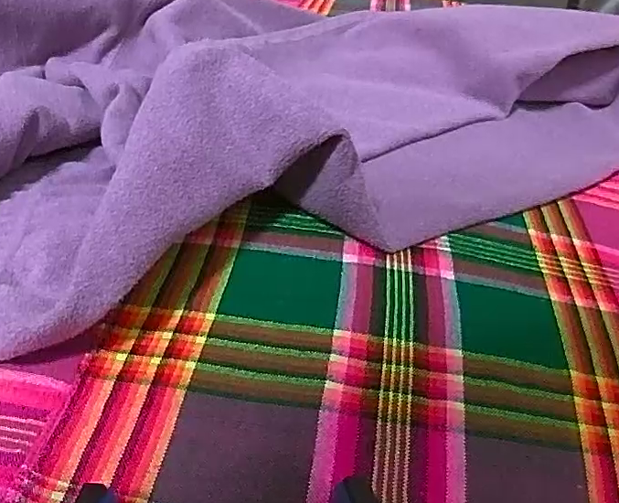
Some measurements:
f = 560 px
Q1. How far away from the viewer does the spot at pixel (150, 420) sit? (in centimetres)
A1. around 14.1 cm

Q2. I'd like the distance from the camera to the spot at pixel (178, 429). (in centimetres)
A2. around 13.9 cm

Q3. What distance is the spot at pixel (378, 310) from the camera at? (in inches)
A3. around 7.1 in

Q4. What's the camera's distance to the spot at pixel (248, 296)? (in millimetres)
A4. around 181 mm

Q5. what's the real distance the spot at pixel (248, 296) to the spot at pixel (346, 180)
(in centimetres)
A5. around 5.1 cm

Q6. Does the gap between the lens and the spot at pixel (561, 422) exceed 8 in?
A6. no

